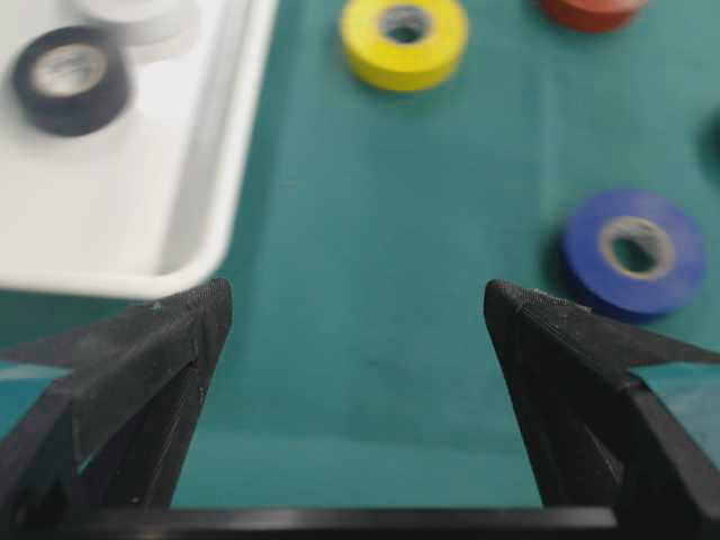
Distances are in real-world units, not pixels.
Going straight from pixel (493,222) to pixel (273,386) covers 0.153 m.
The camera sees pixel (311,108) at a depth of 0.435 m.
From where the picture was taken, pixel (205,32) is about 0.456 m away.
Relative to the camera, pixel (378,385) sits at a depth of 0.362 m.
The range from the camera to pixel (539,357) is 0.131 m.
Pixel (205,32) lies at a distance from pixel (311,108) of about 0.089 m.
